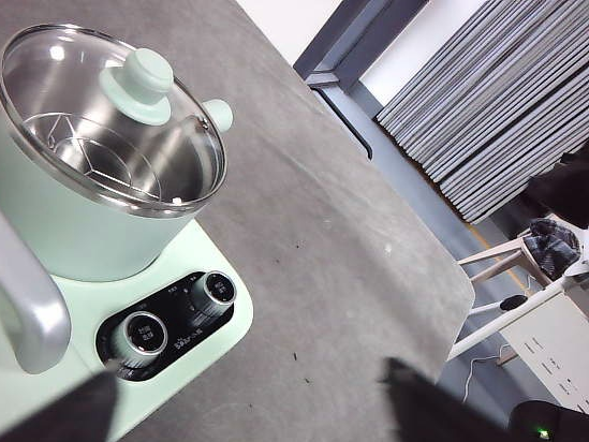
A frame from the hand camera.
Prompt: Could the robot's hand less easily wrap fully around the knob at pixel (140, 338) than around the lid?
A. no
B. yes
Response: A.

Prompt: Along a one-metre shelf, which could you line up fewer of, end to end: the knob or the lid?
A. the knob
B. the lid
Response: B.

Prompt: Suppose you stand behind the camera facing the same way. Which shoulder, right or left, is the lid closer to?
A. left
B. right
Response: A.

